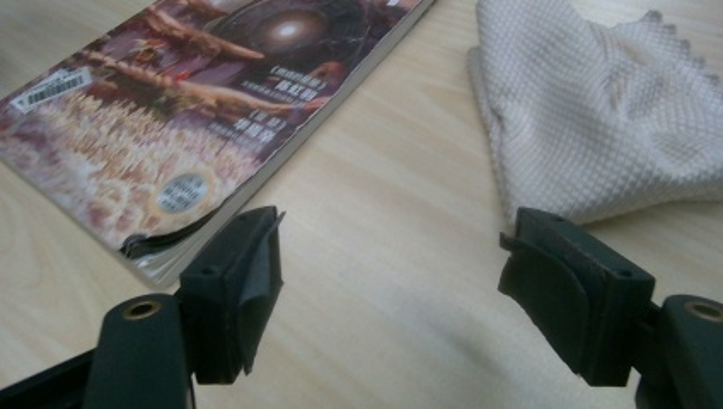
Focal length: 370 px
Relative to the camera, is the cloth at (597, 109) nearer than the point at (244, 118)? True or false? True.
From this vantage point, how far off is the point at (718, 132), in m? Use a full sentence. The depth of the point at (718, 132) is 0.156 metres.
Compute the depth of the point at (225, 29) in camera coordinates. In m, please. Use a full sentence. Measured from the camera, the point at (225, 29) is 0.242 metres away.
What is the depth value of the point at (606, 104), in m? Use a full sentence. In camera coordinates, the point at (606, 104) has a depth of 0.156 metres.
